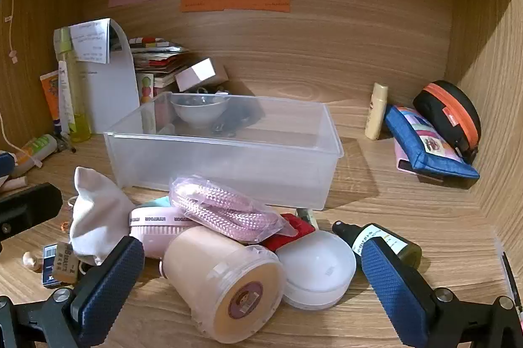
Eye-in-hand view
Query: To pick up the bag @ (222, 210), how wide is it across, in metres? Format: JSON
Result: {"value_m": 0.030}
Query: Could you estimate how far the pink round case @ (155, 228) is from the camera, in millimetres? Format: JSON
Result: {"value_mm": 174}
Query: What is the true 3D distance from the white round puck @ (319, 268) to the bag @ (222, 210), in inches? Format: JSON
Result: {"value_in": 3.3}
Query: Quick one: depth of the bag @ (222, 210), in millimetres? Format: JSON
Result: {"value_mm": 170}
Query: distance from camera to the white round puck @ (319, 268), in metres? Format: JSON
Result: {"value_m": 0.177}
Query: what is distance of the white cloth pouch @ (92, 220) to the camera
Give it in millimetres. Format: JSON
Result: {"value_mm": 165}
